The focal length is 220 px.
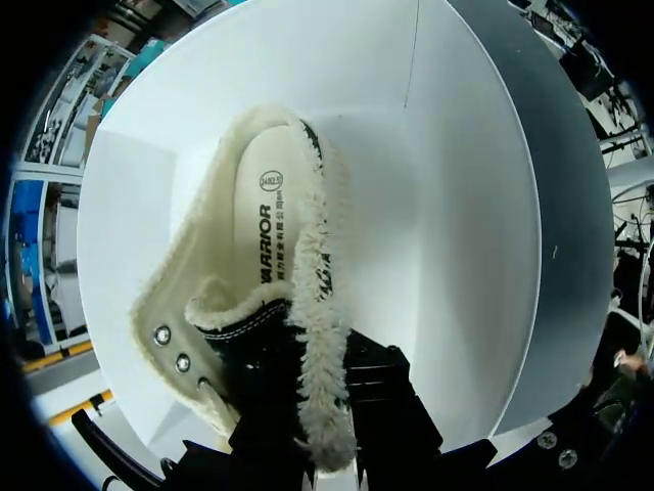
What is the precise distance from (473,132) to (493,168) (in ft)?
0.130

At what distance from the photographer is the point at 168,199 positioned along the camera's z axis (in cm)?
21.6

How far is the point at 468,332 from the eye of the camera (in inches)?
6.40

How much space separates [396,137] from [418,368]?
214mm

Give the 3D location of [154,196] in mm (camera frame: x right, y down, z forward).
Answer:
(-221, -68, 193)

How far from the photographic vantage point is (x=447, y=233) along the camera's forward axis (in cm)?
16.5

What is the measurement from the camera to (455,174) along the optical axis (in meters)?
0.161

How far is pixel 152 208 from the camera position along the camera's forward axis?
192mm

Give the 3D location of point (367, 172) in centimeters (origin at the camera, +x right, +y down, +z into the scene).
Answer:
(2.9, -6.8, 17.5)

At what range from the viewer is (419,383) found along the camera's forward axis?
172 mm

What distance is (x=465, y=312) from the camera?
0.535 ft

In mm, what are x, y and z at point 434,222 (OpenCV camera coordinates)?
(85, -24, 166)

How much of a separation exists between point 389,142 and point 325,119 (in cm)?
6.6

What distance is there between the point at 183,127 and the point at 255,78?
107 millimetres

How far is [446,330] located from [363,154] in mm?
174

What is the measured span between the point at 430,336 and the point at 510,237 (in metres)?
0.119

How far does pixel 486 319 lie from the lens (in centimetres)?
15.9

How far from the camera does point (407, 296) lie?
0.174 metres
